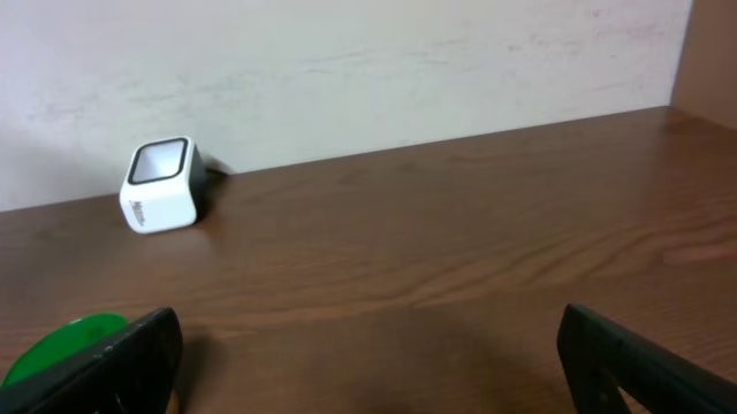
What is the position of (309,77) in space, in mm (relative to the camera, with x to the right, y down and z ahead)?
(-84, -193, 562)

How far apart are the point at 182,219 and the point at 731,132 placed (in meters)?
0.775

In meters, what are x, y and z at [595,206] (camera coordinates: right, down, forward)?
(0.262, 0.001, 0.422)

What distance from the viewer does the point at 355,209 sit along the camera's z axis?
0.480 metres

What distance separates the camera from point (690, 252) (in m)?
0.342

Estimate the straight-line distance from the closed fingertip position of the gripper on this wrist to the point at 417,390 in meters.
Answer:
0.195

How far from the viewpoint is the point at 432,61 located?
571mm

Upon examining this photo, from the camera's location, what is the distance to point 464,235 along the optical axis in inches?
15.97

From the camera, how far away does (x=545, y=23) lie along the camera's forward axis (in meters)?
0.565

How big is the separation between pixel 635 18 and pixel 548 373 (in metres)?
0.595

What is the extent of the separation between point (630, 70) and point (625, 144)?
163 mm

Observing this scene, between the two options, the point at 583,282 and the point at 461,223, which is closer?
the point at 583,282

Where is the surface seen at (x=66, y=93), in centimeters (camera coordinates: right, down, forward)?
(-43.1, -16.1, 53.4)

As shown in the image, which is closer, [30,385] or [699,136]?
[30,385]

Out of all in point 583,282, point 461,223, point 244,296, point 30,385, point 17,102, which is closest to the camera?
point 30,385

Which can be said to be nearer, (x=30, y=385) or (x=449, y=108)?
(x=30, y=385)

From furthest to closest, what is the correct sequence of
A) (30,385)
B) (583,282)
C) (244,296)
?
(244,296) > (583,282) > (30,385)

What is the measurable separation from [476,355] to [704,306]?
0.186 m

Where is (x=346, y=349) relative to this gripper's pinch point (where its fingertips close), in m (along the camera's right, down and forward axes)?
(-0.015, 0.080, 0.204)

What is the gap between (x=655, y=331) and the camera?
0.906 ft

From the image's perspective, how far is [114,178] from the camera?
605 mm

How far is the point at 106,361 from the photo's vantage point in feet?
0.227

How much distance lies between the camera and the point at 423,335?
30.1cm

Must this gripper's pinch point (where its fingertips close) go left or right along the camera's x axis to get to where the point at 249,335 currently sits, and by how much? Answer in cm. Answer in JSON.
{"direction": "left", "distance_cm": 10.0}

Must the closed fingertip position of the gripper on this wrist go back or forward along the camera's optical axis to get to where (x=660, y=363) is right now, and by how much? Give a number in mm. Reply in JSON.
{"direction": "back", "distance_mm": 30}

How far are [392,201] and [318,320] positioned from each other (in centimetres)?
20.4

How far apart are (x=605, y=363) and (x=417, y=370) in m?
0.215
